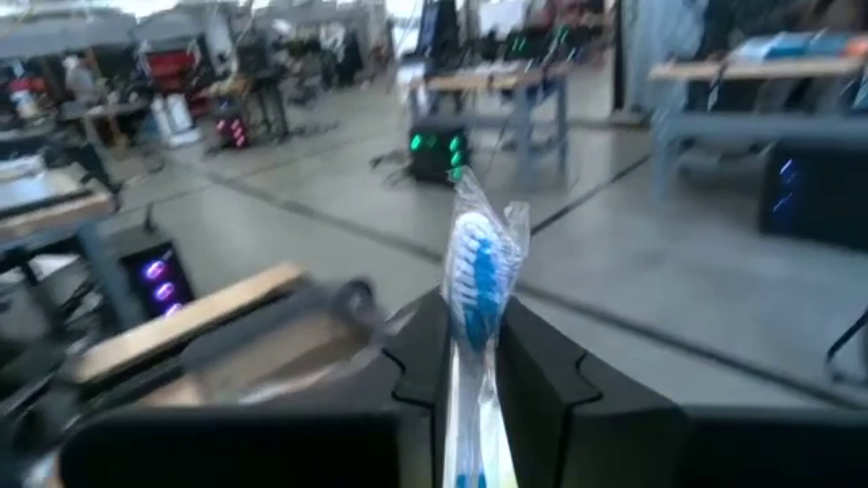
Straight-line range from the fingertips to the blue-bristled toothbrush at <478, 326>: 0.3 inches.
